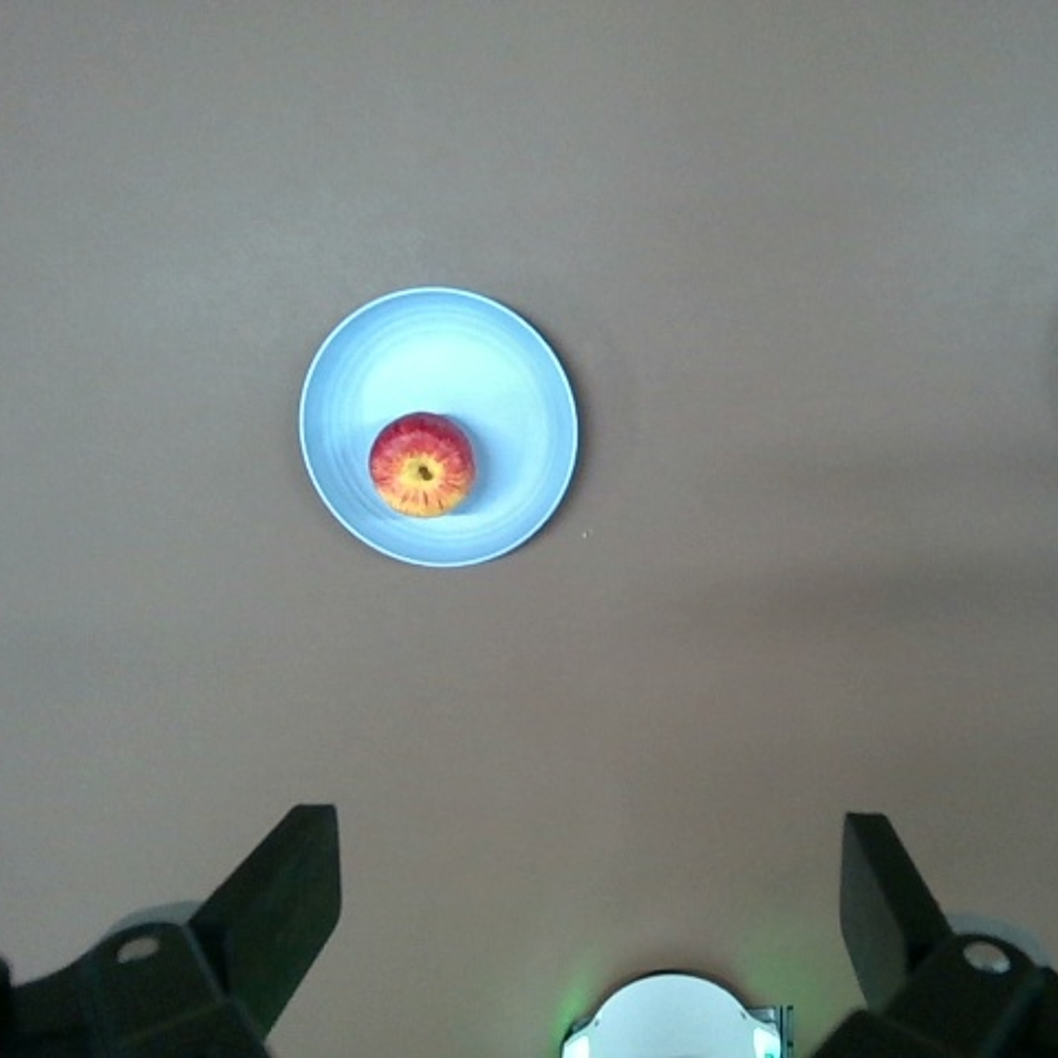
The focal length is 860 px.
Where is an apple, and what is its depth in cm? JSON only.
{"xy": [422, 452], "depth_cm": 57.2}
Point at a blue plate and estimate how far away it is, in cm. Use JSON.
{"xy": [441, 351], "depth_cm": 61.5}
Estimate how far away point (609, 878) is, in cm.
71.4
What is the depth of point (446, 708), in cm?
68.0
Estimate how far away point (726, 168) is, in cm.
59.7
